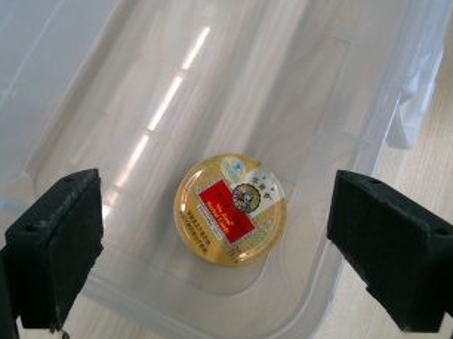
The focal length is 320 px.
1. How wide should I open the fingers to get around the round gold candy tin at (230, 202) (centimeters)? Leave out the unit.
7
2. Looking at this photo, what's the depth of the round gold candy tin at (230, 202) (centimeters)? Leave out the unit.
20
